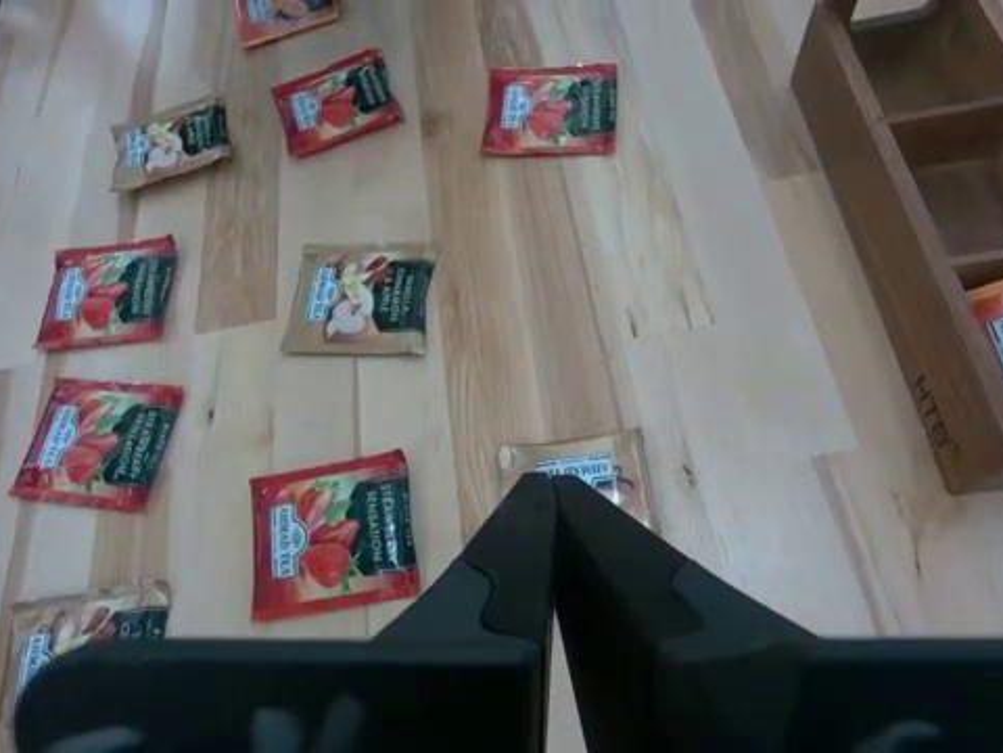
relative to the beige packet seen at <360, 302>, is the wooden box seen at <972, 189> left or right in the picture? right
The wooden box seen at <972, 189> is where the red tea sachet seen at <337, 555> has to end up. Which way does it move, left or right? right
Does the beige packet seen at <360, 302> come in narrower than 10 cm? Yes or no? yes
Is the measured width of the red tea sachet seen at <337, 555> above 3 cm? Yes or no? yes
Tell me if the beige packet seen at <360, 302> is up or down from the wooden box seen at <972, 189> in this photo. down
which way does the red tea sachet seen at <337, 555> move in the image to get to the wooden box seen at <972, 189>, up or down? up
